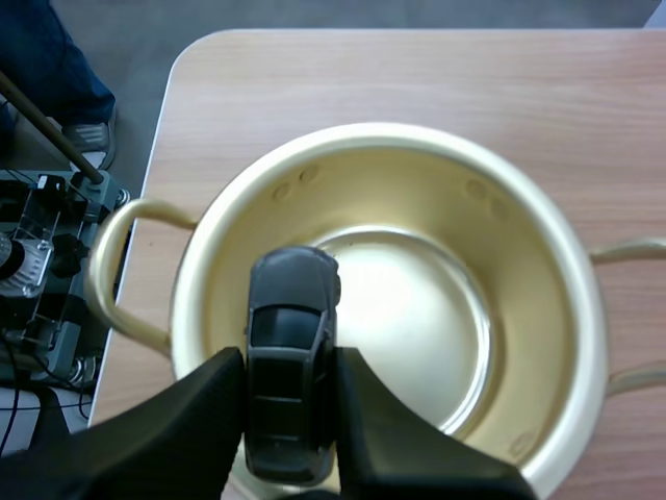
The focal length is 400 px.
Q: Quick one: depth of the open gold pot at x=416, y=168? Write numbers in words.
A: Eight inches
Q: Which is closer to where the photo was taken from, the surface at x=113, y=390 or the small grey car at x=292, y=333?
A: The small grey car at x=292, y=333
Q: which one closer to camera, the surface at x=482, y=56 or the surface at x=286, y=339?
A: The surface at x=286, y=339
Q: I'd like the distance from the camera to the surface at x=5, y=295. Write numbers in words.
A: Twenty-seven inches
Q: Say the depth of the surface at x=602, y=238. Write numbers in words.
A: Ten inches
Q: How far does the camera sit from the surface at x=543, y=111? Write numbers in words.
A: Eleven inches
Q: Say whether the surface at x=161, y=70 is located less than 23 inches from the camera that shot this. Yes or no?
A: No
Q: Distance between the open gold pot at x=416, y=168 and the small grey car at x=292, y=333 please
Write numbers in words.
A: Five inches
